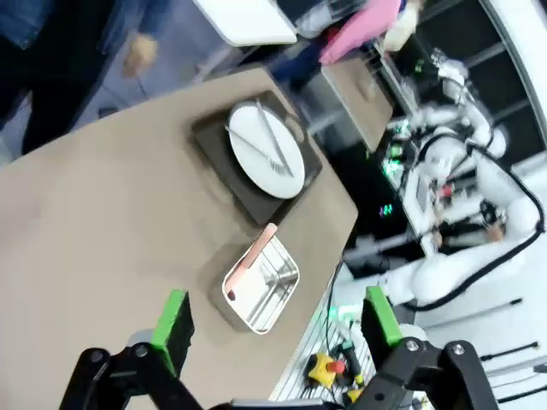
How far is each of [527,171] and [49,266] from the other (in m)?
5.02

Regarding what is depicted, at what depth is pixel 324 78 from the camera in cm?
186.2

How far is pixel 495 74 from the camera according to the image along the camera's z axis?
10.346ft

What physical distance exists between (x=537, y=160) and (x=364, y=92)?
3360 millimetres

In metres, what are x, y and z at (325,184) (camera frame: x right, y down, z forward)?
(0.164, -0.080, 0.960)

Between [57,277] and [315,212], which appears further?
[315,212]

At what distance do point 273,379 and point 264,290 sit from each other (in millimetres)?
183

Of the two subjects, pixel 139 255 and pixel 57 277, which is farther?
pixel 139 255

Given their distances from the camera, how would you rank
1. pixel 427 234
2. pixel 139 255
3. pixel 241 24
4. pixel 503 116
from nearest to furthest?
pixel 139 255
pixel 241 24
pixel 427 234
pixel 503 116

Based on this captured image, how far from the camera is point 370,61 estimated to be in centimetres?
379.9

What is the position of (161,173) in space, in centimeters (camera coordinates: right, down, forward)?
(-20.4, -6.6, 54.1)

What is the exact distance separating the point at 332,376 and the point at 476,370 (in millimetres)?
823

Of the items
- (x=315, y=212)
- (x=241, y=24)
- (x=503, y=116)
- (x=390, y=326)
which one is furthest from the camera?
(x=503, y=116)

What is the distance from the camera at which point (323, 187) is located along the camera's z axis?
943mm

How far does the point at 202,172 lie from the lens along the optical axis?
0.61 m

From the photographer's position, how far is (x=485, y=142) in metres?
1.52

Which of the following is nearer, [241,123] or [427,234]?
[241,123]

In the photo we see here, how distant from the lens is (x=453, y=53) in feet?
10.93

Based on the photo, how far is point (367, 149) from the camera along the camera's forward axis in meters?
1.83

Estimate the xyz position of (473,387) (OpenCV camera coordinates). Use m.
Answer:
(0.069, 0.061, 0.078)

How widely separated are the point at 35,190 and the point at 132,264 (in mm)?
190

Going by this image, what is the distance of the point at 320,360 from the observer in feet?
2.64

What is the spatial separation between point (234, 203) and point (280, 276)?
182mm
